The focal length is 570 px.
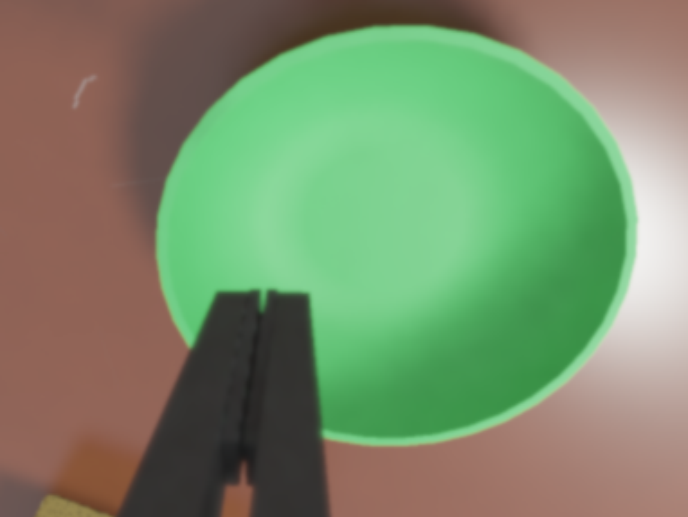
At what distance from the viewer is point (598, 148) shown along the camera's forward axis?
0.502ft

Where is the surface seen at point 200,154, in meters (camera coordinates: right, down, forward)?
(-0.040, -0.030, 0.157)

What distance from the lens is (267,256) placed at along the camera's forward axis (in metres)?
0.200

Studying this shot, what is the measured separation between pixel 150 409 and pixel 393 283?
12.0 cm

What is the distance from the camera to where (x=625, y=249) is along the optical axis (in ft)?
0.540

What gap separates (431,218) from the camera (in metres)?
0.196

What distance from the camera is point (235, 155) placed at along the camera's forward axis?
0.562 ft

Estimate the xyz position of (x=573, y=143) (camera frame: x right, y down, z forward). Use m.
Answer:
(0.064, -0.033, 0.161)

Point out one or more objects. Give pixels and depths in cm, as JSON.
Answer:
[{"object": "bowl", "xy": [409, 224], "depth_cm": 19.7}]

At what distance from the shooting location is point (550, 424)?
246 mm

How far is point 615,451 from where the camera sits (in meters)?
0.254

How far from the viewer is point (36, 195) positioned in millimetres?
195

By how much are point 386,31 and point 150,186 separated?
10.2 cm
